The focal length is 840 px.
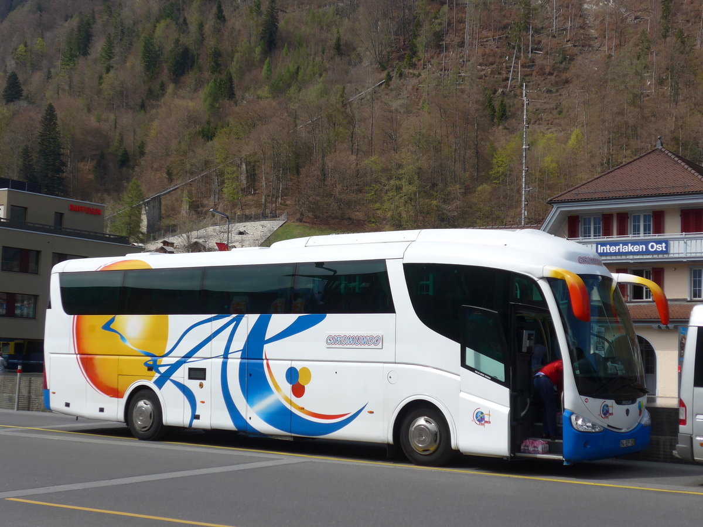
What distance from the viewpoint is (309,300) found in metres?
14.3

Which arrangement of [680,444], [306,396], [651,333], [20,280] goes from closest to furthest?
[680,444]
[306,396]
[651,333]
[20,280]

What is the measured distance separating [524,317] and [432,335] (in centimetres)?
147

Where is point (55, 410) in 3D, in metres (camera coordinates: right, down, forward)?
(-6.37, 3.16, 17.98)

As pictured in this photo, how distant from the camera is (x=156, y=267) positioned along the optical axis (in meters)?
16.5

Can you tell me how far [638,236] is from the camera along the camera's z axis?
4334 cm

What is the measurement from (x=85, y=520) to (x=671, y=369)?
37.8 meters

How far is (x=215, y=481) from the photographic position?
35.8ft

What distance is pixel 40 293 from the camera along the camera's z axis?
58312mm

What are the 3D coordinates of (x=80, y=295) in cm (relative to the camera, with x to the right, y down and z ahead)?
(-574, 69, 1770)

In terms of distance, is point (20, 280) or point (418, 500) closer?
point (418, 500)

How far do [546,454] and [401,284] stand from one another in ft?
11.1

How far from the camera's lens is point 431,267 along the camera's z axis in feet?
42.3

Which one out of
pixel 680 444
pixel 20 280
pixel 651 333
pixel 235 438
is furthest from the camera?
pixel 20 280

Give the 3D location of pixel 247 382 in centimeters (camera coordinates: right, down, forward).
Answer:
(-186, 213, 1495)

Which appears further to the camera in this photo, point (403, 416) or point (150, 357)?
point (150, 357)

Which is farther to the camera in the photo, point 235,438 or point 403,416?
point 235,438

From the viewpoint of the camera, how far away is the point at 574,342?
1154cm

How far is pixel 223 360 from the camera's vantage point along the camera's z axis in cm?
1532

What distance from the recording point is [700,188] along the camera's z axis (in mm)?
42031

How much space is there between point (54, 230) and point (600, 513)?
57.5m

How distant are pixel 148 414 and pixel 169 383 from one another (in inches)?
35.3

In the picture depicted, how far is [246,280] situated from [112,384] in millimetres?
3982
